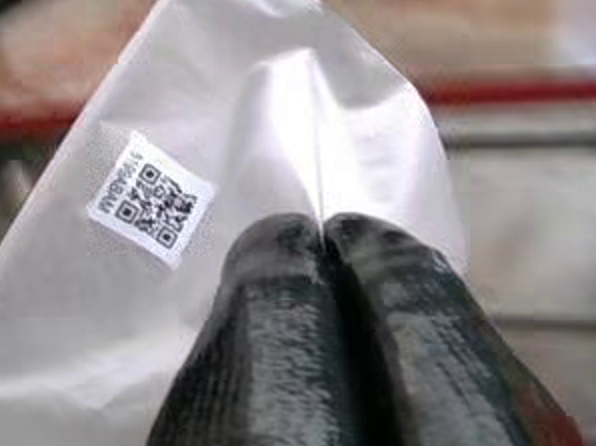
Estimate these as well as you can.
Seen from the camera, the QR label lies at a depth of 11 cm.
